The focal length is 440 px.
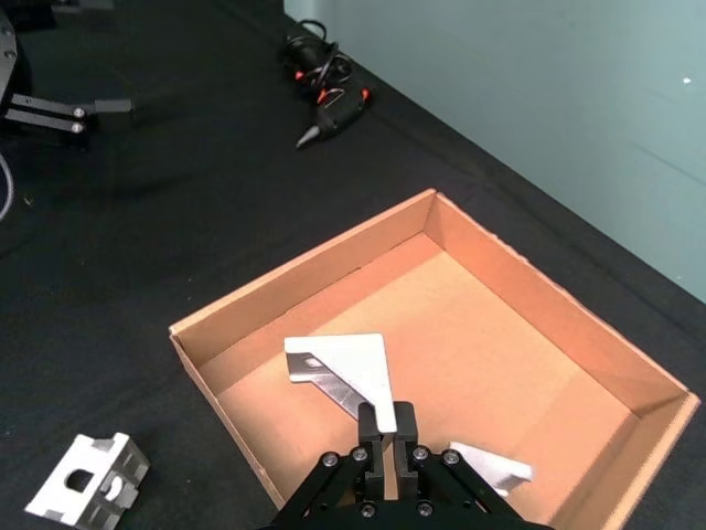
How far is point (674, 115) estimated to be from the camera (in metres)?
0.52

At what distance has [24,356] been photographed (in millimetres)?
241

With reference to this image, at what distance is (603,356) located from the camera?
0.870 ft

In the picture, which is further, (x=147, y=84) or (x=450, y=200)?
(x=147, y=84)

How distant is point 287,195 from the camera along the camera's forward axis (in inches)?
13.88

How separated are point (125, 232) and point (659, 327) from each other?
0.39 meters

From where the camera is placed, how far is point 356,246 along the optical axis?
0.29 metres

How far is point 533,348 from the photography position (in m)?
0.29

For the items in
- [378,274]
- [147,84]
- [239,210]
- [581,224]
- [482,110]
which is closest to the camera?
[378,274]

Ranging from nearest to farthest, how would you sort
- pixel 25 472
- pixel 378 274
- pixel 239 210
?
pixel 25 472
pixel 378 274
pixel 239 210

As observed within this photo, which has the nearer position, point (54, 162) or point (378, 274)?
point (378, 274)

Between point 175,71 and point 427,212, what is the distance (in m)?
0.32

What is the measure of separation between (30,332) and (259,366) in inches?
5.30

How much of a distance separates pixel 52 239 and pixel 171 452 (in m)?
0.18

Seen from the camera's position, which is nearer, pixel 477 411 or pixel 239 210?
pixel 477 411

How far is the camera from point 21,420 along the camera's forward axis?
0.723 feet

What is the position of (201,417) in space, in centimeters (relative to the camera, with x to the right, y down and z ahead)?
(-8.1, 8.1, 23.1)

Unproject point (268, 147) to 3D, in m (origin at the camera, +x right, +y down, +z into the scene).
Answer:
(-0.075, -0.106, 0.389)

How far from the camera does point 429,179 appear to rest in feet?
1.27

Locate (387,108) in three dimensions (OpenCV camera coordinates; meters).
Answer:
(0.037, -0.164, 0.453)

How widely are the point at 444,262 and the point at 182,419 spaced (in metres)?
0.20

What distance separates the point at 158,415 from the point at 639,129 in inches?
24.87

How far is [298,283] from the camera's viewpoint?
269 mm
